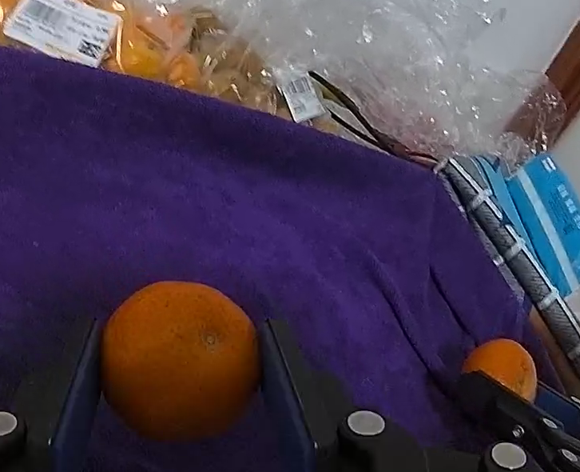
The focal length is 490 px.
depth at the spot at 88,346 (millimetres):
98
farther from camera (the spot at 435,138 vs the spot at 77,287):
spot at 435,138
the spot at 431,142 camera range (millimetres):
394
the spot at 74,156-the spot at 548,209 closer to camera:
spot at 74,156
